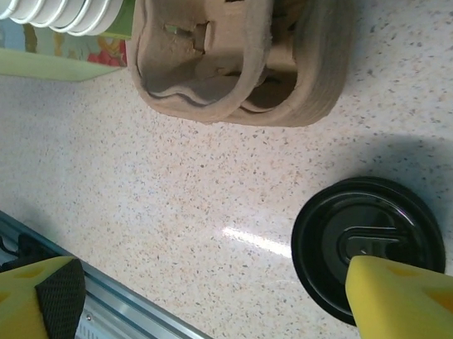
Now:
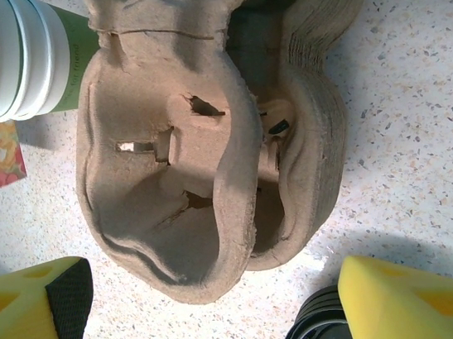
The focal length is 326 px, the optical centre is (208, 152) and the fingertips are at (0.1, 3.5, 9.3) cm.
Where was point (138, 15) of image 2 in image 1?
out of view
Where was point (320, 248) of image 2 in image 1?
[332, 156]
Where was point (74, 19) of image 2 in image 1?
out of view
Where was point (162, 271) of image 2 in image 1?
[197, 102]
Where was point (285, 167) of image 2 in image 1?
[297, 30]
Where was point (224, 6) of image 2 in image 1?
out of view
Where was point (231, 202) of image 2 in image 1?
[254, 17]
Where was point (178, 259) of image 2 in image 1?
[209, 93]
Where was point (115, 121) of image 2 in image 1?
[164, 5]
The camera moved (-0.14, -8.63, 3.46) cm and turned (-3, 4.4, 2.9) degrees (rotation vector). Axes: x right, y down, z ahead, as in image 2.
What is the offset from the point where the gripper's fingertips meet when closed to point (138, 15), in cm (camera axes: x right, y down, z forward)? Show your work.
Match in image 1: out of view, so can't triangulate
Depth: about 12.5 cm
Right of the camera = (x - centre x) * depth / focal length = (138 - 208) * 12.5 / 326 = -2.7 cm
Down from the camera = (y - centre y) * depth / focal length = (15 - 152) * 12.5 / 326 = -5.3 cm
Offset = (right, down, depth) - fingertips = (-2.7, -5.3, 12.5) - (0.1, 3.5, 9.3) = (-2.8, -8.8, 3.2) cm
Between the fingers? no
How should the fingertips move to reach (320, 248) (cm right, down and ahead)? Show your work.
Match in image 1: (332, 156)
Lens distortion: small
With the camera's turn undone = (332, 156) rotated by (3, -4.4, -2.9) degrees = (304, 134)
Shift in y = 134 - 248 = -114 px
Pixels from centre = 134 - 152 = -18 px
Depth = (focal length * move down - pixels from centre * move ahead) / shift = (326 * (-8.63) - (-18) * 3.46) / (-114) = (-2813.38 - (-62.28)) / (-114) = -2751.1 / (-114) = 24.1 cm
Right of the camera: about 8.4 cm
Down from the camera: about 7.2 cm
Offset = (right, down, depth) - fingertips = (8.4, 7.2, 24.1) - (0.1, 3.5, 9.3) = (8.3, 3.7, 14.8) cm
Between the fingers? no
